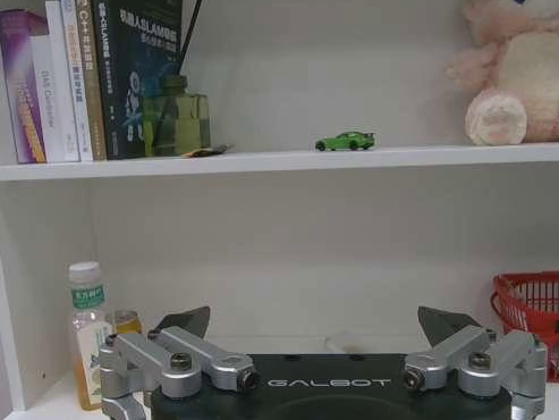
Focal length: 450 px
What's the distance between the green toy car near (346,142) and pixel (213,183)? Roughly 29.8 cm
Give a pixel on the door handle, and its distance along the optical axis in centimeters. No door handle in view, so I can't say.
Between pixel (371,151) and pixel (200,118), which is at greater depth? Pixel (200,118)
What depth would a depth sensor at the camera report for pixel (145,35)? Roughly 66.7 cm
